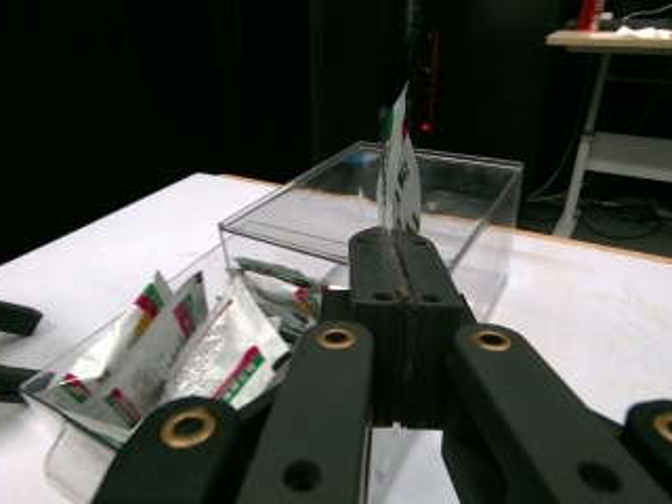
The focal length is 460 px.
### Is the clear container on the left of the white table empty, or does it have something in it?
It has several small packets in it.

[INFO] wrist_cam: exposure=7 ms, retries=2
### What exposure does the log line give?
7 ms

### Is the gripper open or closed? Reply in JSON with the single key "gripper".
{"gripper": "closed"}

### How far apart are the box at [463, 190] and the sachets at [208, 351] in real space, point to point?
~254 mm

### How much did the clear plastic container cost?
The photo can't show what the container cost, so I can't tell.

